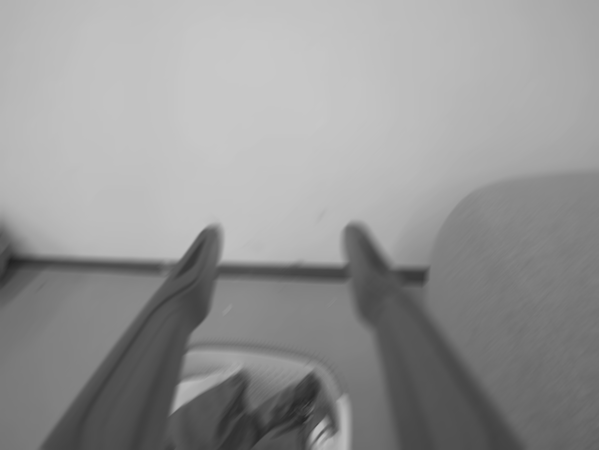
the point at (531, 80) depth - 452 mm
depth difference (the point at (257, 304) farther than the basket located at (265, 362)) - 285 mm
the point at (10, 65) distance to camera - 530 mm
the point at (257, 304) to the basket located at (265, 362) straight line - 290 mm
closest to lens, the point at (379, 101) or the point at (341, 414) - The point at (341, 414)
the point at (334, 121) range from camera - 519 mm
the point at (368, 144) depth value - 535 mm
